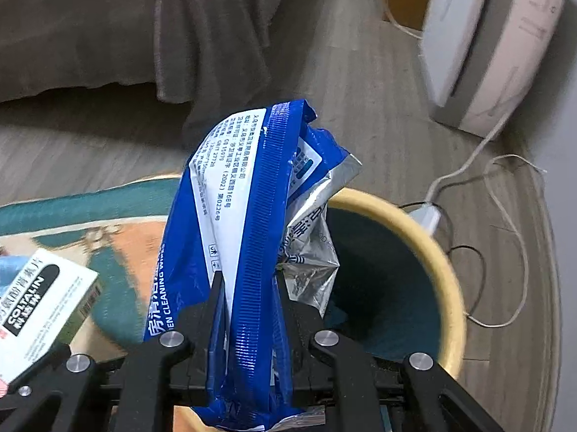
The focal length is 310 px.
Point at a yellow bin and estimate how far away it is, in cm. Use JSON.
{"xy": [397, 292], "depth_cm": 29.4}
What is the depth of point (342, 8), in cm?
109.3
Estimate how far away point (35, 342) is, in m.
0.143
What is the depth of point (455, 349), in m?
0.190
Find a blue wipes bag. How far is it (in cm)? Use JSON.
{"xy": [257, 187], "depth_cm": 11.4}
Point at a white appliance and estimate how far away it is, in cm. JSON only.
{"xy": [466, 46], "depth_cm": 48.9}
